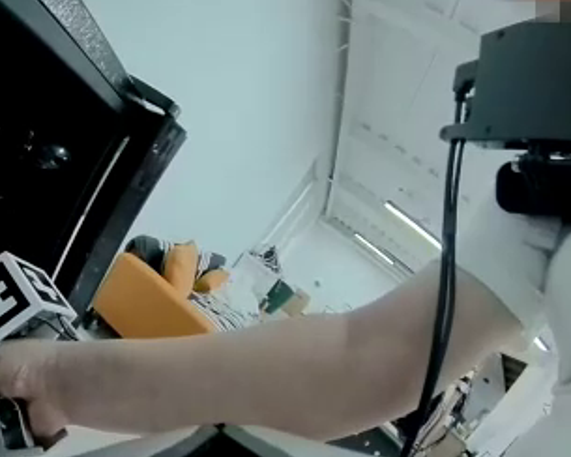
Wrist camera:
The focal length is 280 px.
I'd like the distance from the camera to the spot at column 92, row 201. 0.9 ft.
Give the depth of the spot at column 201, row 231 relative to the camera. 7.2 ft.
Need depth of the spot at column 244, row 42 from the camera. 4.3 ft.
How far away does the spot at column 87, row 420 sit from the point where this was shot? 0.4 ft.
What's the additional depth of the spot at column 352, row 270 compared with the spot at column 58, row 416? 18.3 ft.
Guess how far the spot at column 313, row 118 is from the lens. 9.1 ft.
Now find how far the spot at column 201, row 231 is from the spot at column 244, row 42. 4.5 ft.
